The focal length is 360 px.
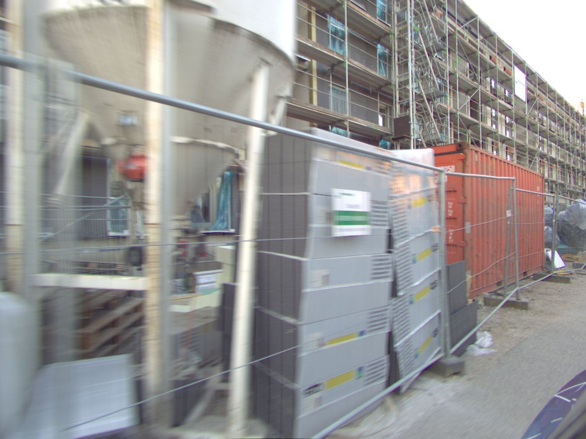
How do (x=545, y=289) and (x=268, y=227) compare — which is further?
(x=545, y=289)

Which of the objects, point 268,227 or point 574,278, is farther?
point 574,278

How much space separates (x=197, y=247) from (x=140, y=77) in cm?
235

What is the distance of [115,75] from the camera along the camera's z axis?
4.22ft

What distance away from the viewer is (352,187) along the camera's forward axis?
265 cm

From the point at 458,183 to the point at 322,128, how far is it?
4.73 meters

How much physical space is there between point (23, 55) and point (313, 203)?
64.1 inches

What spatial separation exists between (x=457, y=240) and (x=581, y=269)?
21.9 ft

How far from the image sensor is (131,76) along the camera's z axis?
1.21m

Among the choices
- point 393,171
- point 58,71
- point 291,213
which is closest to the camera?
point 58,71

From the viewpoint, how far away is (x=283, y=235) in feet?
8.24

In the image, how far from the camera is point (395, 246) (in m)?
3.13

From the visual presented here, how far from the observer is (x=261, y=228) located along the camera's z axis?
2.61 m

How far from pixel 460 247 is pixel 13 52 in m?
6.40

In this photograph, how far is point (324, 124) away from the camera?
2.20 metres

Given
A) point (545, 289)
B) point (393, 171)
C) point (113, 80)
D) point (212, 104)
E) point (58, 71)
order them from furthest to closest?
point (545, 289)
point (393, 171)
point (212, 104)
point (113, 80)
point (58, 71)

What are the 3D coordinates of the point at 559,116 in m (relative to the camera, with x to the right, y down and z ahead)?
(25.65, -9.59, 36.38)

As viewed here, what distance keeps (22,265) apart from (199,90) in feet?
6.30

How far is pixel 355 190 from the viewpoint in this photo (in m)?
2.60

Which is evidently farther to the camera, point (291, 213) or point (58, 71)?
point (291, 213)

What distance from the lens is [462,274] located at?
6203 millimetres

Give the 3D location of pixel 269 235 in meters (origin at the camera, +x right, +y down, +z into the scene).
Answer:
(-0.17, 0.11, 2.61)

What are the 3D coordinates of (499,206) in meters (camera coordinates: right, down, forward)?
(3.85, -0.24, 7.00)
